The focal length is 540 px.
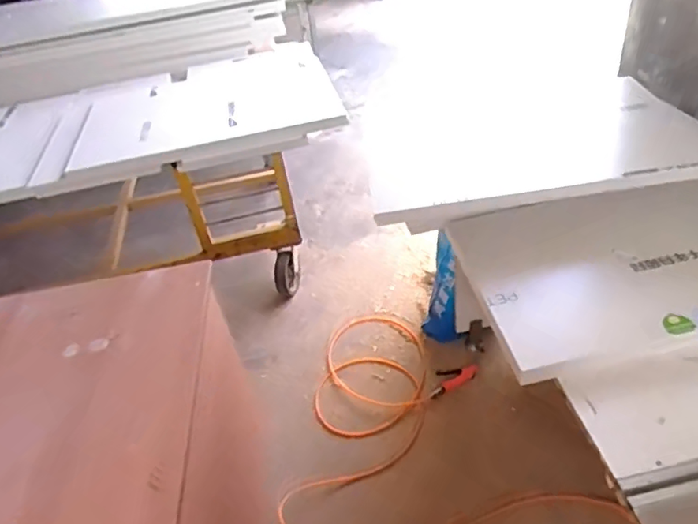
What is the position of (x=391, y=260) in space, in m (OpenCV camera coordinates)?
(0.192, -0.005, 2.401)

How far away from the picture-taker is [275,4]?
2289 mm

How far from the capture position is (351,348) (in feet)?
6.614

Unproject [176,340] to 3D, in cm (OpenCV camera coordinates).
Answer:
(-31.8, 14.5, 101.1)

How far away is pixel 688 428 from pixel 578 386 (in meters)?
0.160

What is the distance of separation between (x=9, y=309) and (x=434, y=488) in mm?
1318

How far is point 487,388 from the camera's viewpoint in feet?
6.005

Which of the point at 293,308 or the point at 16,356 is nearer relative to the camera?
the point at 16,356

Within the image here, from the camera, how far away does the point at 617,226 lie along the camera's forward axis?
1.083 m

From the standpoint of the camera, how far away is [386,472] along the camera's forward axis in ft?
5.510

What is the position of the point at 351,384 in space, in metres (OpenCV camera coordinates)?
(0.010, 0.434, 1.910)

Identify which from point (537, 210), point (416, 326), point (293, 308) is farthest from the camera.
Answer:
point (293, 308)

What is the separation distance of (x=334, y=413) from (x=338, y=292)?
61.1cm

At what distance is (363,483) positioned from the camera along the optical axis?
1.658 metres

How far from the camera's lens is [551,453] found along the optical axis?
5.898ft

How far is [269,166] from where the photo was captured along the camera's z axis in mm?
2007

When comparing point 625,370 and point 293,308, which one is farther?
point 293,308

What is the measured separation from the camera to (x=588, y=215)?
3.641 ft

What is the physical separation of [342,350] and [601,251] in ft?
3.727

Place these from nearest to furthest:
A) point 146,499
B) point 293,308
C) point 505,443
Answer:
1. point 146,499
2. point 505,443
3. point 293,308

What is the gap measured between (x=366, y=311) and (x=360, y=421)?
525 mm

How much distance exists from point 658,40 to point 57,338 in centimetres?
167.9

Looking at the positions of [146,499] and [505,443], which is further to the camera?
[505,443]
